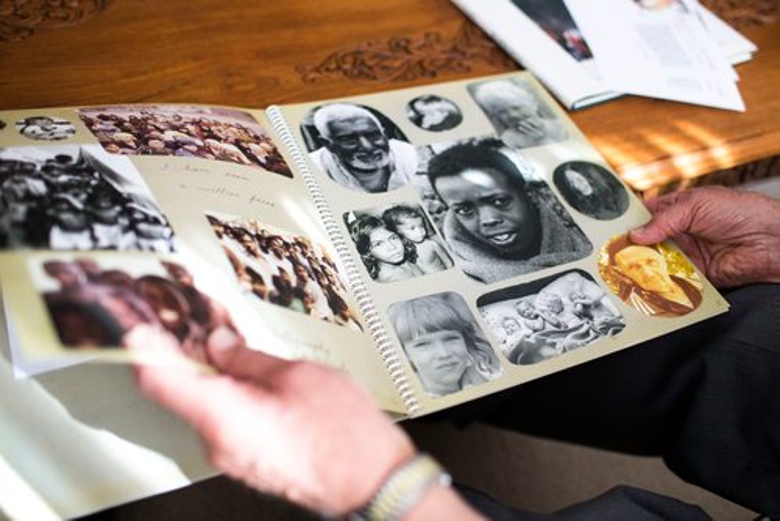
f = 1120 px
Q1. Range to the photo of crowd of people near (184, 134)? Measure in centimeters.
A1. ~80.8 cm.

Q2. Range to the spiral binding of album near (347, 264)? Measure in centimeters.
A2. ~79.8 cm.

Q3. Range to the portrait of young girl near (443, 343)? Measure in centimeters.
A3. ~77.9 cm.

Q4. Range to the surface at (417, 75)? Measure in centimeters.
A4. ~97.4 cm.

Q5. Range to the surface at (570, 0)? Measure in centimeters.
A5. ~106.1 cm.

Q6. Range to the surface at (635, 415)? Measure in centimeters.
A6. ~92.5 cm.

